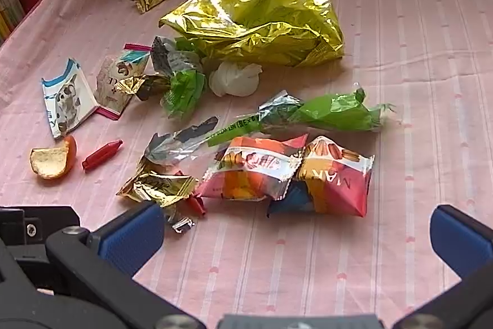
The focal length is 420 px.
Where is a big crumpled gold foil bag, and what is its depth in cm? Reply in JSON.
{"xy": [261, 15], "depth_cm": 38.9}
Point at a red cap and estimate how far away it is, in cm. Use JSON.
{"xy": [101, 154], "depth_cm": 35.3}
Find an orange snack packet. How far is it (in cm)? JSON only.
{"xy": [255, 176], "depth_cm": 27.5}
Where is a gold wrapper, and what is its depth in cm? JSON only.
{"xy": [155, 188], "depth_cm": 29.6}
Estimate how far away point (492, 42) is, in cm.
37.0
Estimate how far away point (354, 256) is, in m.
0.260
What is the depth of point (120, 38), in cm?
49.9
